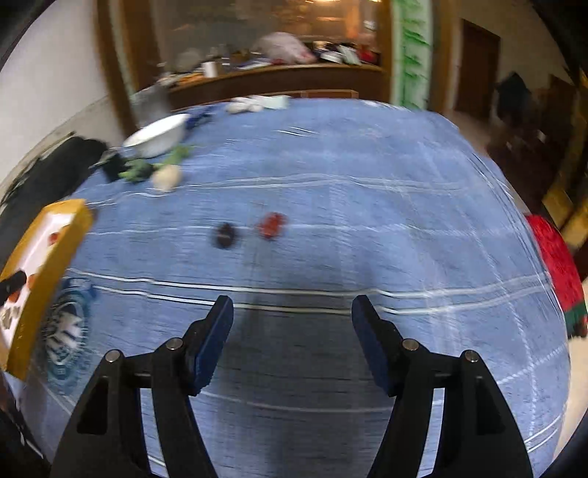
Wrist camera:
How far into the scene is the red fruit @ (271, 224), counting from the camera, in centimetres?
About 19.1 centimetres from the camera.

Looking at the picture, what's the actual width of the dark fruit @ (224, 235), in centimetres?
About 2.4 centimetres.

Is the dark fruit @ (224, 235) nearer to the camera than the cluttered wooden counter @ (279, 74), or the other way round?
That's the dark fruit.

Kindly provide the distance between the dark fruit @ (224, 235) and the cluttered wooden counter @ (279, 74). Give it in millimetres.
Looks like 732 millimetres.

